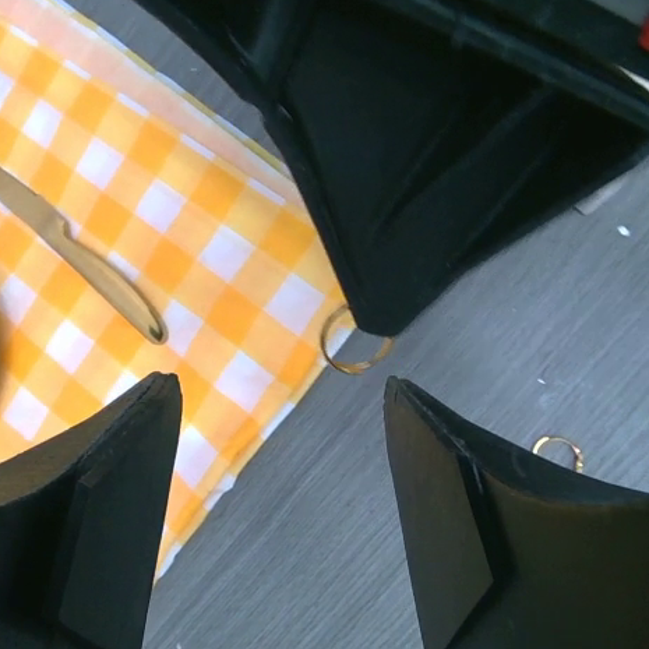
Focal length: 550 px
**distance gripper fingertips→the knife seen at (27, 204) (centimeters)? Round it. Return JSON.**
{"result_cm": 27}

